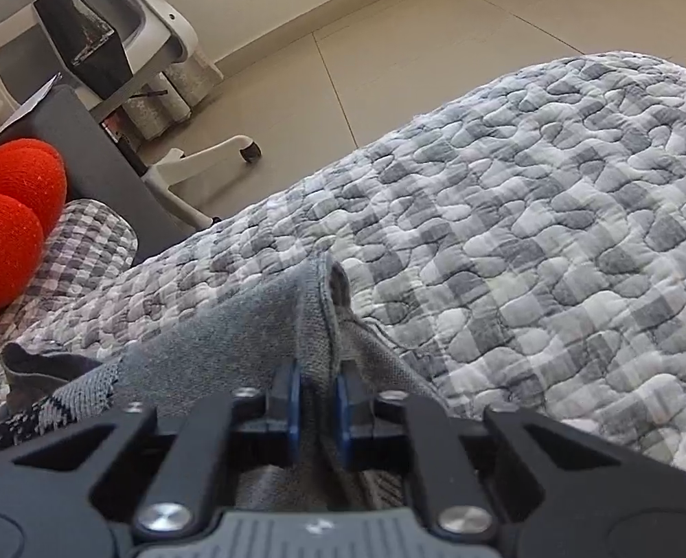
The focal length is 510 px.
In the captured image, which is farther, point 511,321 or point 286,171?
point 286,171

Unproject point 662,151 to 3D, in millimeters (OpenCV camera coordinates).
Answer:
(168, -63, 222)

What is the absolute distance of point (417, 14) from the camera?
1.614 metres

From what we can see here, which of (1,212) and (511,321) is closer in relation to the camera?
(511,321)

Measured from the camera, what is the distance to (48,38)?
77.9 cm

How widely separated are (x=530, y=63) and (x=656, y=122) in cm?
100.7

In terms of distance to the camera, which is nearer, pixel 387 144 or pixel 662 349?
pixel 662 349

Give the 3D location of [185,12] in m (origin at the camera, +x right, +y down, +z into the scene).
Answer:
(-0.650, -1.108, 1.852)

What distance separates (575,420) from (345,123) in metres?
1.208

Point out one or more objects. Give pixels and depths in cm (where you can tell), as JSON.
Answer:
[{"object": "grey knitted garment", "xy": [242, 335]}, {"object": "checked quilt", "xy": [620, 218], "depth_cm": 20.9}]

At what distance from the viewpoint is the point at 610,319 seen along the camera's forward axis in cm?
18.1

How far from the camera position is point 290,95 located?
1.578 metres

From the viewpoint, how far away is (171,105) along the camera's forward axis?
1.815 meters

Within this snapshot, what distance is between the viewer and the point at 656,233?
0.194 metres

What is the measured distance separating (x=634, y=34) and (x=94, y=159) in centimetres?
122.3

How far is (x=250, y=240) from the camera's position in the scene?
0.329 metres

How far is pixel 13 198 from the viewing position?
0.488 meters

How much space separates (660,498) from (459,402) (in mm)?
135
